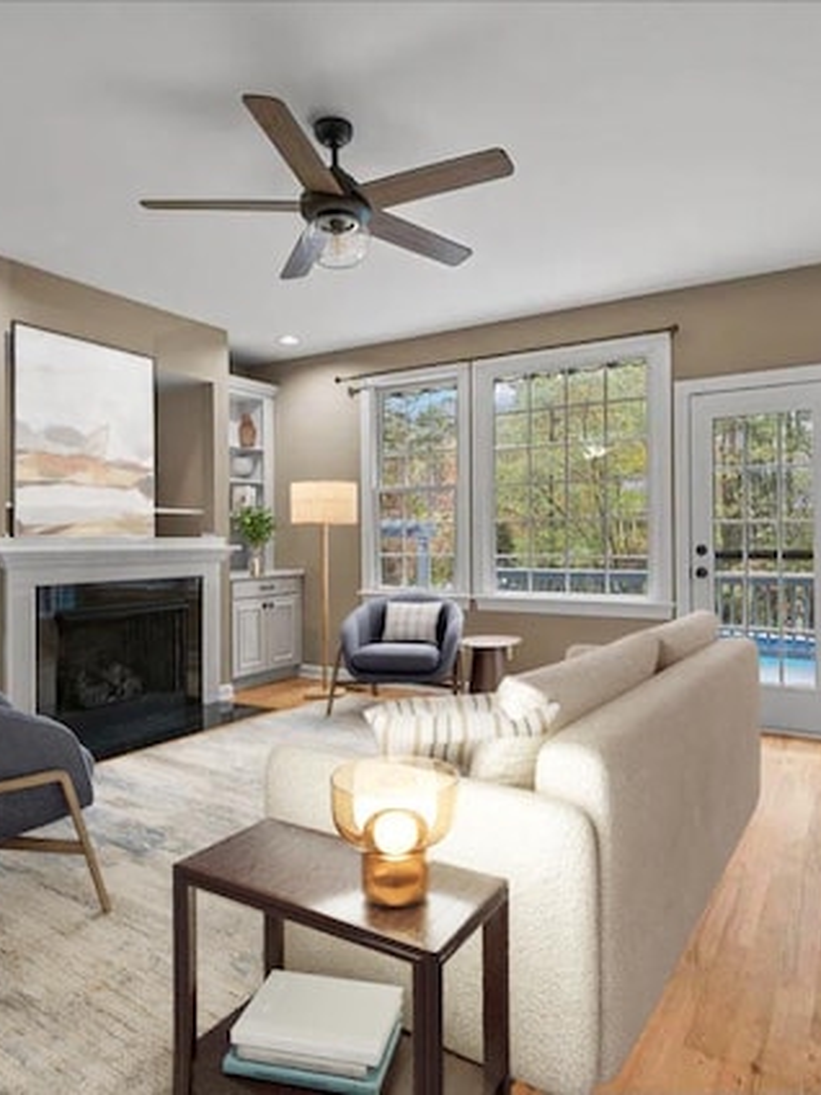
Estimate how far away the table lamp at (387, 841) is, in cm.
133.0
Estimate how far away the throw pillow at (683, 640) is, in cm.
259.8
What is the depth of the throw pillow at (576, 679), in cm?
182.9
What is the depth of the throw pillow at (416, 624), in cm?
487.9
